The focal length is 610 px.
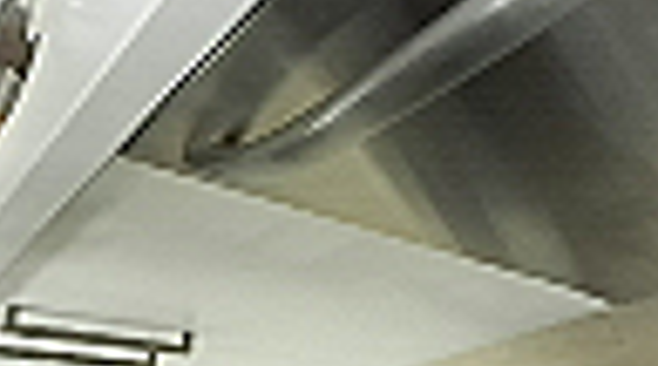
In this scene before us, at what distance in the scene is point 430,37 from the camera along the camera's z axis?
0.833 ft

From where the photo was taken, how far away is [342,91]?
0.968 feet

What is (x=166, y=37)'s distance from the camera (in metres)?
0.316

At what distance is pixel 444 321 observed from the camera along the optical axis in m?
0.868

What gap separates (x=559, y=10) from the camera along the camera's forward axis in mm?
231

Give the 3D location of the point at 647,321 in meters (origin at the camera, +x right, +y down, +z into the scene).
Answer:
(0.484, 0.212, 0.883)

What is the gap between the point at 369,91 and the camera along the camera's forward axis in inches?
11.07

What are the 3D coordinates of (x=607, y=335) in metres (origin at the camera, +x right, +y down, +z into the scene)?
(0.440, 0.243, 0.926)

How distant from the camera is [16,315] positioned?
77.2 centimetres

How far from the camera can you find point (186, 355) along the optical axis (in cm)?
99.3

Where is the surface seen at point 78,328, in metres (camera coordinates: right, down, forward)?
(-0.320, 0.189, 0.822)

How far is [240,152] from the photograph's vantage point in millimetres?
367
